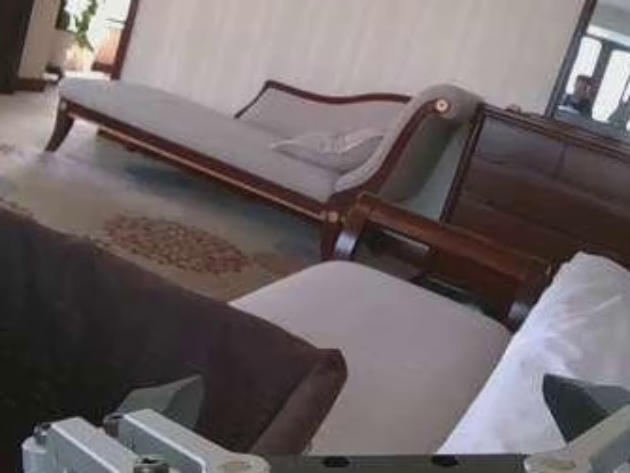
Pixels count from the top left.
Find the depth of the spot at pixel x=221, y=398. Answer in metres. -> 0.620
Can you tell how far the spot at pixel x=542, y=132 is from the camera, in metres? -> 3.008
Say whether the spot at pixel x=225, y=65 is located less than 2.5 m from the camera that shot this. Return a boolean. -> false
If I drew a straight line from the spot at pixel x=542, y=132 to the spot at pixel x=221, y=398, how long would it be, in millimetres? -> 2651
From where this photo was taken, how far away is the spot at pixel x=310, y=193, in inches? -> 121.7
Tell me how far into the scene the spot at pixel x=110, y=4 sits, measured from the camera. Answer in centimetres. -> 490.1
